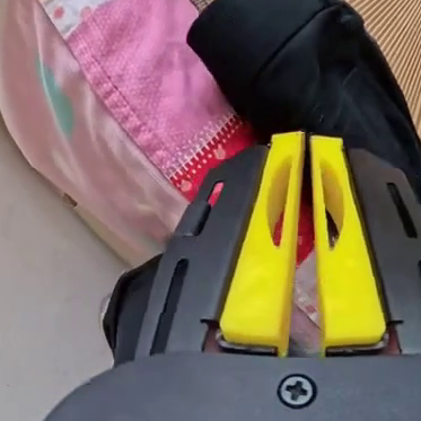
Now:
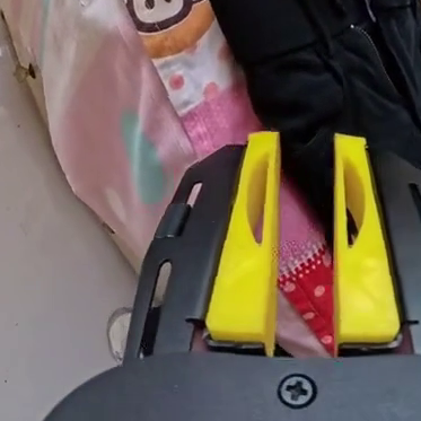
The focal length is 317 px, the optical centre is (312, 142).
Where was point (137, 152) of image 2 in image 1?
[44, 88]
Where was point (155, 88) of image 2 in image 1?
[44, 22]
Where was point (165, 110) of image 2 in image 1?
[55, 39]
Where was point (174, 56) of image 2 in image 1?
out of view
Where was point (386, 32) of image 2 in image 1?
moved
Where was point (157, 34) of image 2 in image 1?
out of view
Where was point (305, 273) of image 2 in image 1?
[199, 169]
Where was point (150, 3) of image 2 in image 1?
out of view
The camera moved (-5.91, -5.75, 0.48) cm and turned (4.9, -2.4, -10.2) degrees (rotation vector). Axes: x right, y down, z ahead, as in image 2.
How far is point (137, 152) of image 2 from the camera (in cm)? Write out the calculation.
Same point in image 1: (44, 88)
Lens distortion: too large to triangulate
Depth ≈ 17.0 cm
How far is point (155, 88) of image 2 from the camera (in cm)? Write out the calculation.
Same point in image 1: (44, 22)
Lens distortion: too large to triangulate
Depth ≈ 14.9 cm
